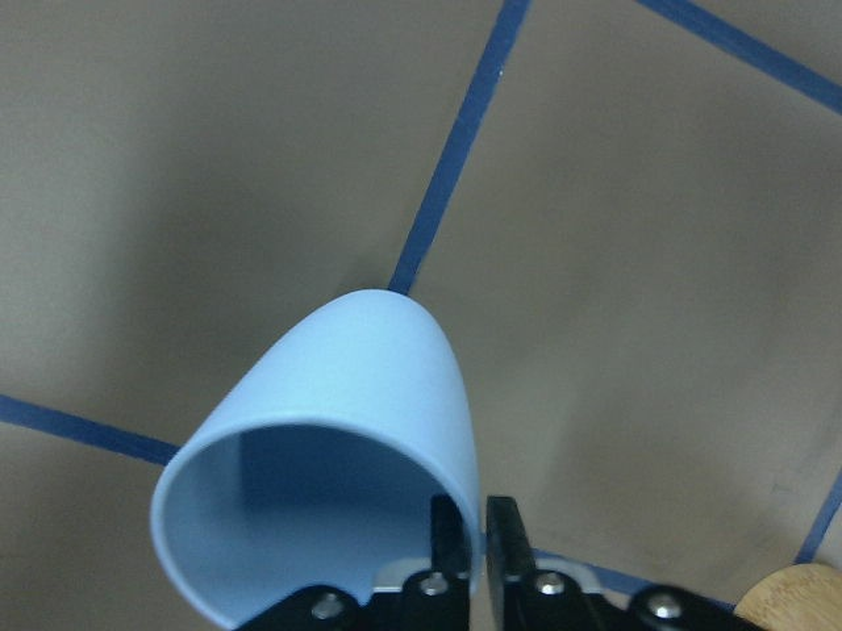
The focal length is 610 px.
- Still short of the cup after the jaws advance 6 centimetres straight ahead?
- no
